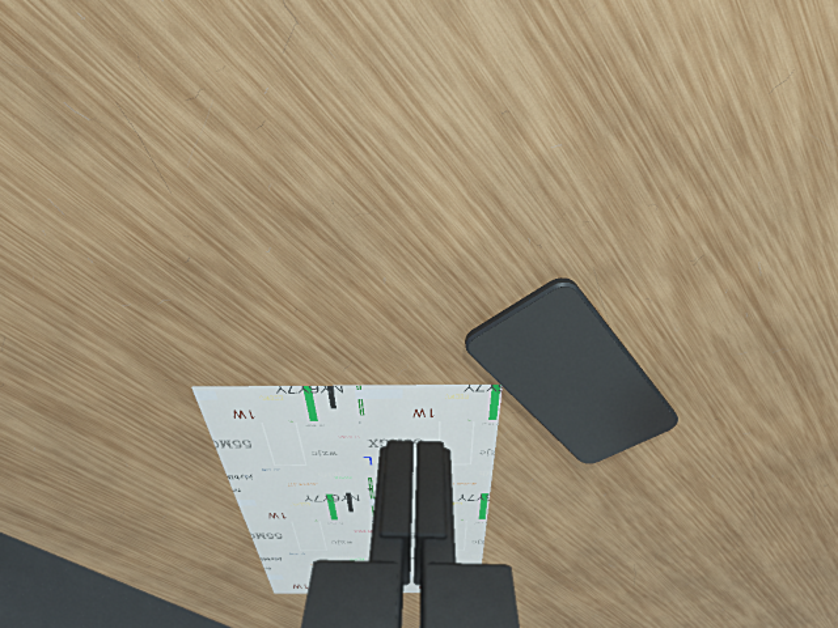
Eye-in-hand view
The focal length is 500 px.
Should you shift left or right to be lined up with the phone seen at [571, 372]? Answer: Right.
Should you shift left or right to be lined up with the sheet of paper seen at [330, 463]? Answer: Left.
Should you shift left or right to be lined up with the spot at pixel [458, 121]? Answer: Right.
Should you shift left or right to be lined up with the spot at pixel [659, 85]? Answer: Right.
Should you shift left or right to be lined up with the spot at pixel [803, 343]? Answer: Right.
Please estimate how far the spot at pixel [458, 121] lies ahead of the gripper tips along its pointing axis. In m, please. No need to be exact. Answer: 0.16 metres.
